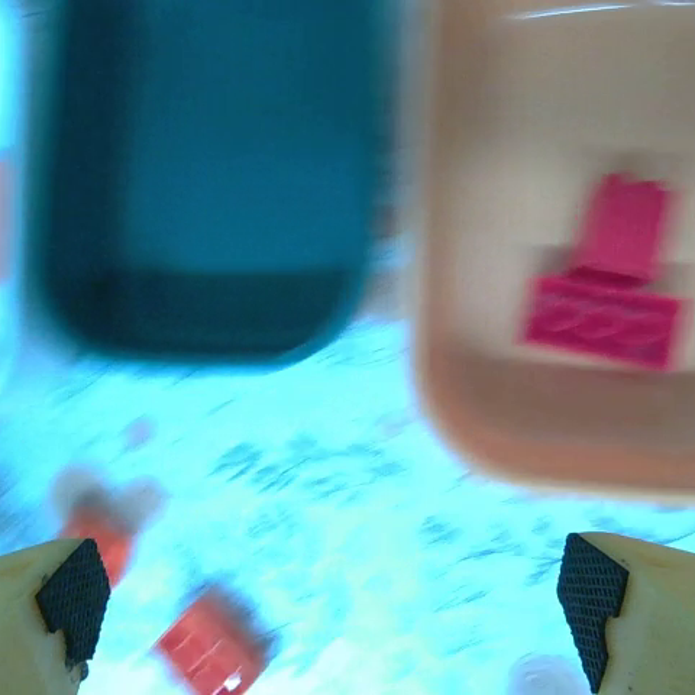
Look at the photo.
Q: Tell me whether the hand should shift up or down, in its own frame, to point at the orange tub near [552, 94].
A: up
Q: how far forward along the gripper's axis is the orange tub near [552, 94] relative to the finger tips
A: 23.3 cm
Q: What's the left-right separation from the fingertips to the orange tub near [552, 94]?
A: right by 11.2 cm
